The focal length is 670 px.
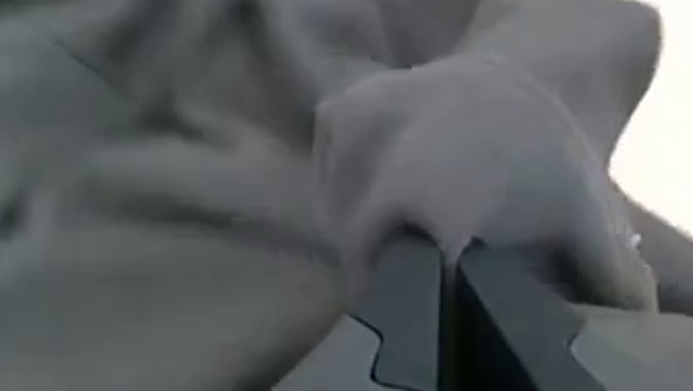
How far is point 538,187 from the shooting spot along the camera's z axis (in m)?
0.12

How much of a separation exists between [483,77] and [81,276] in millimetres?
131

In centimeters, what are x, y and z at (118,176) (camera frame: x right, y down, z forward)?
(-6.9, -0.6, 20.7)

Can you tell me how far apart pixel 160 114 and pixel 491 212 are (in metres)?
0.14

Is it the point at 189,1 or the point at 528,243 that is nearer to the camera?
the point at 528,243

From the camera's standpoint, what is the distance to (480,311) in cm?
8.0

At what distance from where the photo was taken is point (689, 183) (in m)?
0.31

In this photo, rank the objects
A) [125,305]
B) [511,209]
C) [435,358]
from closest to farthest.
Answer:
[435,358] → [511,209] → [125,305]

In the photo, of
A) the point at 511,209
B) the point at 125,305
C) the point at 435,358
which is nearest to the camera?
the point at 435,358

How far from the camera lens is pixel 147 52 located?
0.743ft

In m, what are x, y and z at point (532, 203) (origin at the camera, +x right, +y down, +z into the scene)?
(0.032, 0.001, 0.115)

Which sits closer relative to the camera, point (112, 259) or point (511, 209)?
point (511, 209)

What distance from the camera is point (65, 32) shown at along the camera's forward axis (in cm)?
22.3

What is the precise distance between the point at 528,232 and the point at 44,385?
0.14m

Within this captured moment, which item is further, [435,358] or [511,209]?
[511,209]

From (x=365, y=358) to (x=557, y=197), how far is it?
2.48 inches

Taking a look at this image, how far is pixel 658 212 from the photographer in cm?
30.6

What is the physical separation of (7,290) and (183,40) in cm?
9.4

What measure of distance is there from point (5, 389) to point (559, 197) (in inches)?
6.20

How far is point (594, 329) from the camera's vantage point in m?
0.07

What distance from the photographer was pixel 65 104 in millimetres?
218

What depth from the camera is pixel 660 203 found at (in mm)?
307

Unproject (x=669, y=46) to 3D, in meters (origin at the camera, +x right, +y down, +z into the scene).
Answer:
(0.166, -0.077, 0.331)
